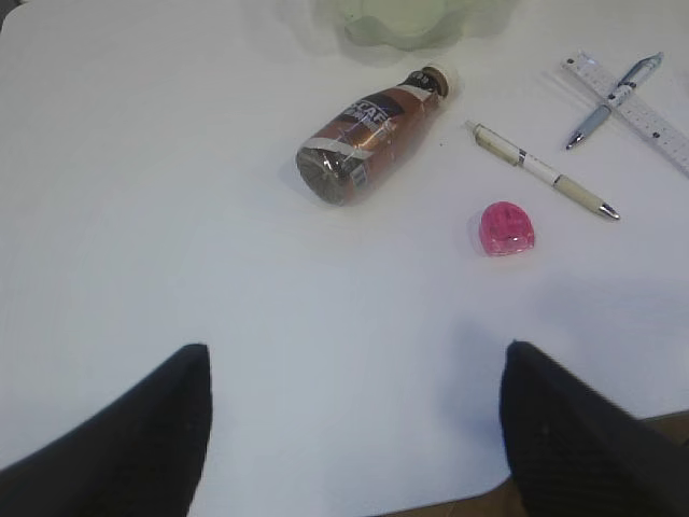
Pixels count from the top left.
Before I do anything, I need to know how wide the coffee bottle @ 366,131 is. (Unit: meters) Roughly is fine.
around 0.06 meters
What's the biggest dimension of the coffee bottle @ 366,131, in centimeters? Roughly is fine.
around 16 centimeters
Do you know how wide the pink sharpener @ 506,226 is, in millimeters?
around 39 millimeters
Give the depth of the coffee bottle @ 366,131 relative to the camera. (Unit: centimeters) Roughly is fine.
around 41 centimeters
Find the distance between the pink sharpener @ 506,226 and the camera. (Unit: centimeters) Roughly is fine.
around 41 centimeters
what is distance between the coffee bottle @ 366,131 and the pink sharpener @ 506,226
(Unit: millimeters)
around 130 millimeters
